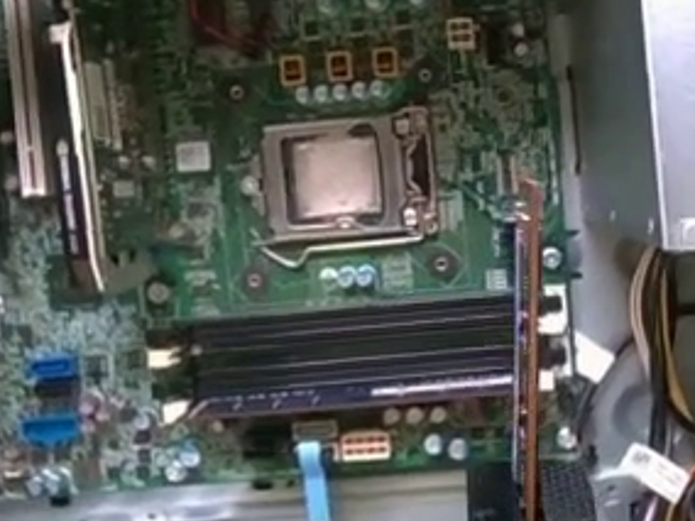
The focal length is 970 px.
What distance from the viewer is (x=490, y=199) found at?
38.0cm

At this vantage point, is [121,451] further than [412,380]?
Yes

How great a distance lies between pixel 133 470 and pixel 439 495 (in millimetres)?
125

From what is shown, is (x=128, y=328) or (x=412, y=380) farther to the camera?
(x=128, y=328)

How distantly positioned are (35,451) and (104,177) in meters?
0.138

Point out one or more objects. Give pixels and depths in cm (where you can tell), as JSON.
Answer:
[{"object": "square silver processor", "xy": [329, 174], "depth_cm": 38.1}, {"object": "stick", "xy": [524, 341]}]

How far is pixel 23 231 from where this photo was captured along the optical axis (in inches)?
15.80

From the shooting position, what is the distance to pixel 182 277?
397 mm

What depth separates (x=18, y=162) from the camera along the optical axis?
39.1 centimetres

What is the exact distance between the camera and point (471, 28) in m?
0.366

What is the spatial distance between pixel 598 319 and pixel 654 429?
4.8cm

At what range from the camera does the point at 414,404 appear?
38.1 cm

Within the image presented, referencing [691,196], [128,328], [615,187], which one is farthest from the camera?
[128,328]

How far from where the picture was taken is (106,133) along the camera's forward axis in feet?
1.099

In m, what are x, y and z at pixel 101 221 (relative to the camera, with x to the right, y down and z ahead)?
(-0.080, -0.013, 0.325)

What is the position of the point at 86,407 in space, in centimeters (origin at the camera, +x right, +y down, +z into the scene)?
(-10.1, 5.7, 39.6)

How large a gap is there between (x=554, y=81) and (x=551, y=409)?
13.1 cm

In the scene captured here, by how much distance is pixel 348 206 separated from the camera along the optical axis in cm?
38.2
